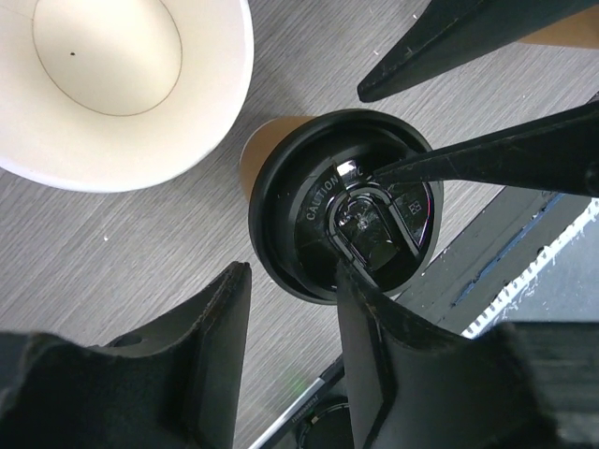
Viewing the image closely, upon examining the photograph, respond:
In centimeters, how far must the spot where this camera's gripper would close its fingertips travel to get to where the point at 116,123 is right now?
10.9

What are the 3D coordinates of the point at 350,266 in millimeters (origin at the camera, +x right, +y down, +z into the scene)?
(20, 15, 144)

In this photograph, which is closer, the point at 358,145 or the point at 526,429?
the point at 526,429

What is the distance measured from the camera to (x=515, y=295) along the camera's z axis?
38.7 centimetres

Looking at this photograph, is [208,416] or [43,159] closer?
[208,416]

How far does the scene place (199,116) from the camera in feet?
0.421

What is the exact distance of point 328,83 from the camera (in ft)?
0.759

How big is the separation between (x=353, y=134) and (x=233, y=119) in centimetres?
5.0

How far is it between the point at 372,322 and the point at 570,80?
0.337m

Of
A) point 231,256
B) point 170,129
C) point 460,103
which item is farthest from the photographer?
point 460,103

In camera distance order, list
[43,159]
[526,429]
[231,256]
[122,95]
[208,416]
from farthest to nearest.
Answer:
[231,256]
[122,95]
[43,159]
[208,416]
[526,429]

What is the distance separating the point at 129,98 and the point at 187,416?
162 mm

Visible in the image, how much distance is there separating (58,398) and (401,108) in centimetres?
26.2

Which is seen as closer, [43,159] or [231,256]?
[43,159]

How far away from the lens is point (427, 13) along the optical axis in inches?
3.90

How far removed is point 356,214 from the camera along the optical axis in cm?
14.9

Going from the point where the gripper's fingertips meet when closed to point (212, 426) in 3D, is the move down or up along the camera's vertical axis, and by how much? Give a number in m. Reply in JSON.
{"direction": "down", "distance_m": 0.026}

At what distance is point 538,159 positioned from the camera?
0.082 m

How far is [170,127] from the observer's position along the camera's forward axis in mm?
143

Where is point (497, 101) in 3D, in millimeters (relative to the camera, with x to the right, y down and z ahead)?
(155, -98, 285)

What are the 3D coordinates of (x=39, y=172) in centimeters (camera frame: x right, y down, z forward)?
(-7.3, -1.5, 10.2)

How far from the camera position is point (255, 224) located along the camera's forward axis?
0.479 feet

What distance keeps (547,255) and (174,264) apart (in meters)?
0.371

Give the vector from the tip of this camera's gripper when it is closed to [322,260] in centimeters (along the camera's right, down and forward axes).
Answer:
(1.3, -0.4, 0.4)

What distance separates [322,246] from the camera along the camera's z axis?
0.494 feet

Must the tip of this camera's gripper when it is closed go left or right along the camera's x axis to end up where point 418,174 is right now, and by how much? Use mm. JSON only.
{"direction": "right", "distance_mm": 42}

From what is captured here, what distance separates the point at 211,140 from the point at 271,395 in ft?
0.879
